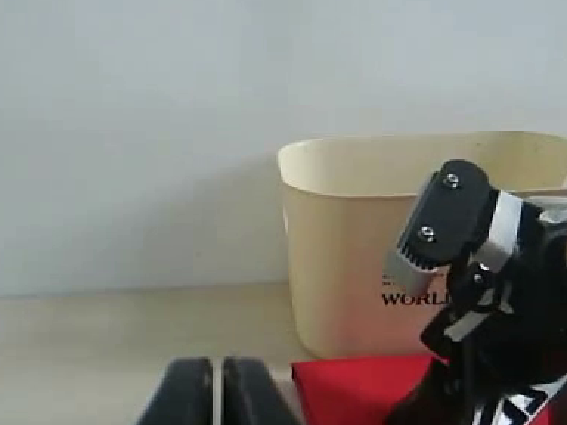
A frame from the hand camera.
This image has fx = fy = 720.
Compute the depth of the spot at 476,133 in camera coordinates.
(A) 1.545 m (B) 0.325 m (C) 3.372 m (D) 0.708 m
=> D
Compute the depth of the spot at 5,359 in camera coordinates.
(A) 0.582 m (B) 1.021 m
=> A
Compute the depth of the spot at 3,139 in camera coordinates.
(A) 0.303 m (B) 0.646 m
=> B
Compute the depth of the spot at 545,163 in camera coordinates.
(A) 0.689 m (B) 0.408 m (C) 0.143 m (D) 0.242 m
=> A
Compute the depth of the spot at 455,80 in camera coordinates.
(A) 1.067 m (B) 0.686 m
=> B
